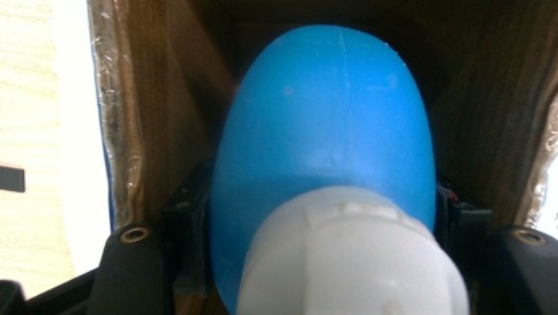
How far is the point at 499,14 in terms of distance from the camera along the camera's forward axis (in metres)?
0.08

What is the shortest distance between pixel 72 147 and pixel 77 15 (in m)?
0.10

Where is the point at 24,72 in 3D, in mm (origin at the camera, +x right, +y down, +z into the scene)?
(-203, -68, 234)

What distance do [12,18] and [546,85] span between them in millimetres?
321

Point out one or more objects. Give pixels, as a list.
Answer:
- white ribbed cap (353, 261)

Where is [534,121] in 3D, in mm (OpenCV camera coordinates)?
(58, -8, 65)

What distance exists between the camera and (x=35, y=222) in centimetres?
26.5

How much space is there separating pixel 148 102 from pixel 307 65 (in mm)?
39

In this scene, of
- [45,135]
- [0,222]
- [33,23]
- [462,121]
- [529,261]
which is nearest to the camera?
[529,261]

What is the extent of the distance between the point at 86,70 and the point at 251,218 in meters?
0.22

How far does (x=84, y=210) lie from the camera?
0.813 feet

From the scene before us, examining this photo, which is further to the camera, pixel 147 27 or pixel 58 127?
pixel 58 127

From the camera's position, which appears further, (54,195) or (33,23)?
(54,195)

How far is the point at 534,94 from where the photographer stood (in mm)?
66

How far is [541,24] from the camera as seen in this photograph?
66 millimetres

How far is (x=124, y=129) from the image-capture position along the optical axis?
65mm

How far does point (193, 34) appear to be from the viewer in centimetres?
9.2

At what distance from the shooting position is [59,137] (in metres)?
0.24
